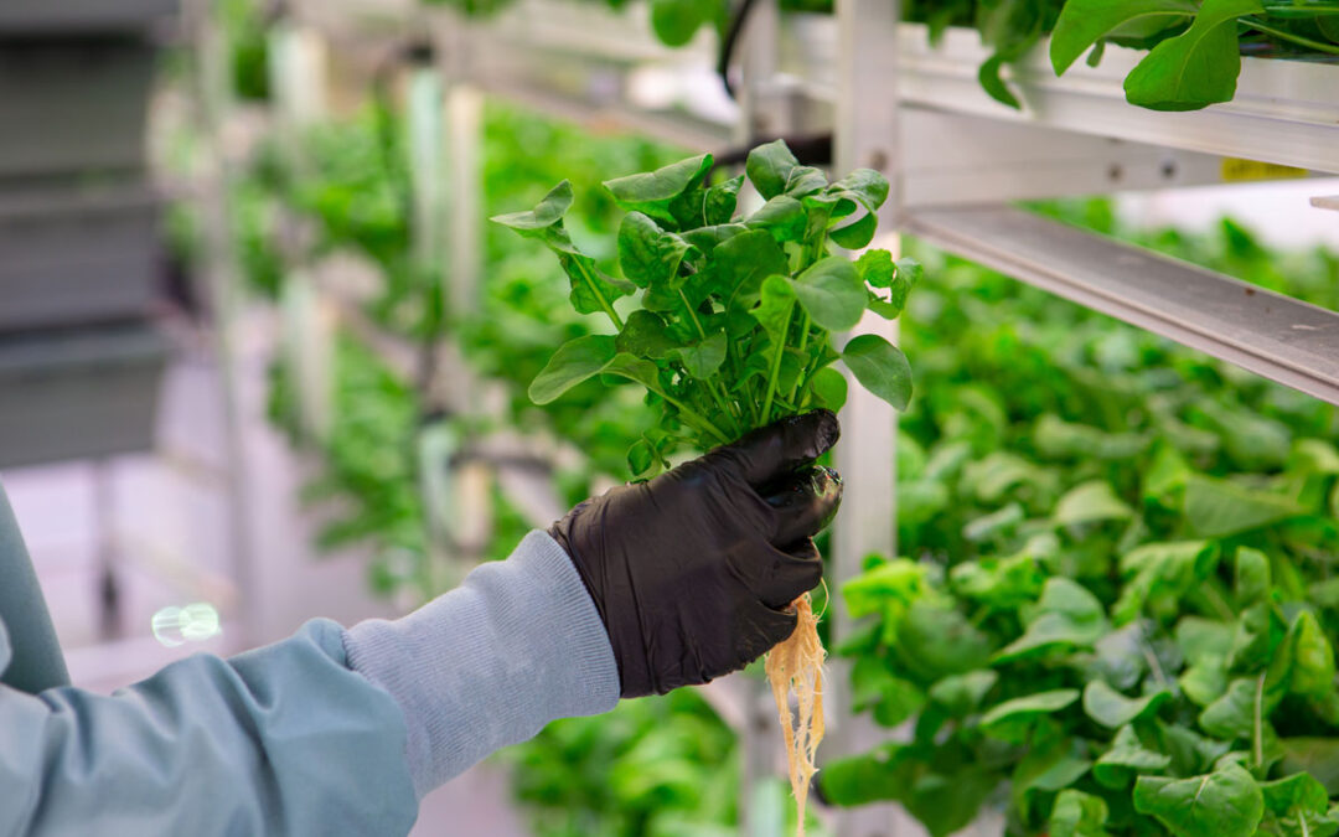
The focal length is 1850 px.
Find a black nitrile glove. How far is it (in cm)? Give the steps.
Pixel: (707, 554)
Edge pixels: (611, 642), (838, 432)
Size in the image = sqrt((838 - 611)**2 + (642 - 432)**2) = 309 px
Real size ~ 12.6 cm
Distance from the camera = focal length * real size / size in the image = 1850 * 12.6 / 309 = 75.4 cm
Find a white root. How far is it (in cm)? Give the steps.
Pixel: (808, 692)
Edge pixels: (801, 597), (801, 835)
Size in the image = 835 - 597 = 238 px
Real size ~ 10.2 cm
Distance from the camera = focal length * real size / size in the image = 1850 * 10.2 / 238 = 79.3 cm
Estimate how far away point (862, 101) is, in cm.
87.1
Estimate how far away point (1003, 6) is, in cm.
78.7
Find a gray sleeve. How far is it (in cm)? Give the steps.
Pixel: (491, 660)
Edge pixels: (401, 706), (593, 606)
Size in the image = sqrt((593 - 401)**2 + (706 - 606)**2) = 216 px
Real size ~ 8.8 cm
Distance from the camera = focal length * real size / size in the image = 1850 * 8.8 / 216 = 75.4 cm
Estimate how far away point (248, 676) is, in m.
0.730
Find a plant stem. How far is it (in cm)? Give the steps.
Pixel: (708, 383)
Edge pixels: (681, 288), (737, 434)
Size in the image = sqrt((737 - 681)**2 + (434 - 288)**2) = 156 px
Real size ~ 6.3 cm
Distance from the camera = focal length * real size / size in the image = 1850 * 6.3 / 156 = 74.7 cm
